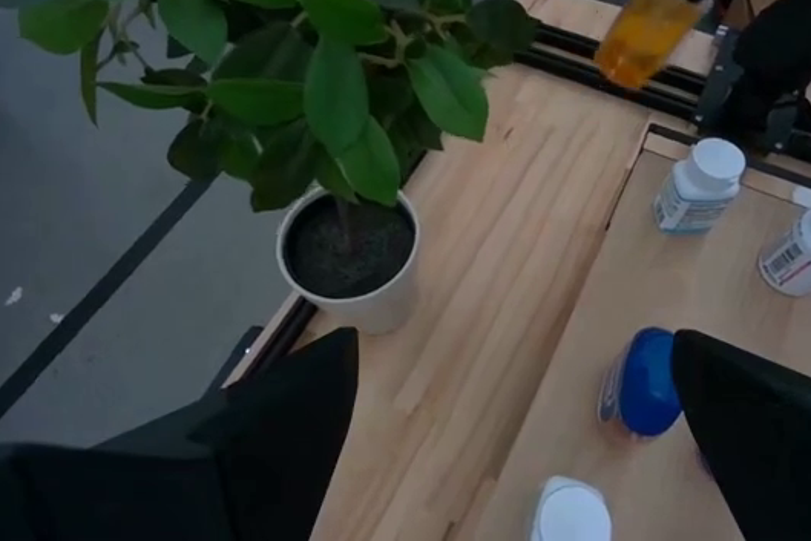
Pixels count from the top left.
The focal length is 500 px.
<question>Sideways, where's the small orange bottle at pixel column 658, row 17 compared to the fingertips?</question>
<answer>Estimate: 97 mm right.</answer>
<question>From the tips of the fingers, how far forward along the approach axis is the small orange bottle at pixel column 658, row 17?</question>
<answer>Close to 238 mm.</answer>
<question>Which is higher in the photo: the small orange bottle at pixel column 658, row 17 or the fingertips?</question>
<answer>The small orange bottle at pixel column 658, row 17 is higher in the photo.</answer>
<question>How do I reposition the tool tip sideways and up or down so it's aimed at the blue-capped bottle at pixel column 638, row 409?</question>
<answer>Shift 84 mm right and 124 mm down.</answer>
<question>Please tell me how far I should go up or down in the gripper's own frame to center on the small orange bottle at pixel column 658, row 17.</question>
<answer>Shift 97 mm up.</answer>
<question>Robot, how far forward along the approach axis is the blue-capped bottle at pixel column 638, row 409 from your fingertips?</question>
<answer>It's 153 mm.</answer>
